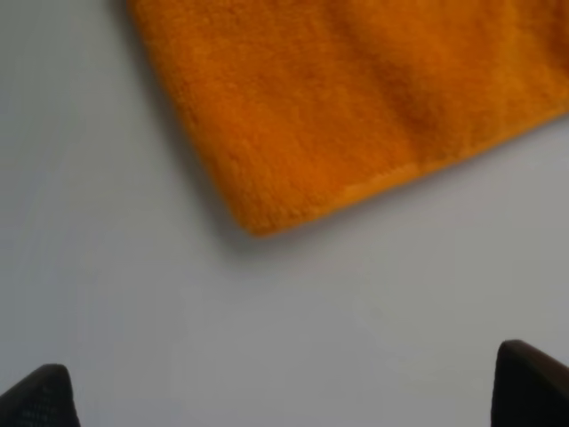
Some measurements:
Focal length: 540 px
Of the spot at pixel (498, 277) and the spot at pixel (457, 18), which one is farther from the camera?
The spot at pixel (498, 277)
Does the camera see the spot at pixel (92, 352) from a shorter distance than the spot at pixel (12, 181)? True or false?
False
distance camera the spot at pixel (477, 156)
Approximately 22 centimeters
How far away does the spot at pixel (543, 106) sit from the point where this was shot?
Approximately 21 centimeters
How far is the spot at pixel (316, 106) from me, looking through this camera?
Approximately 19 centimeters
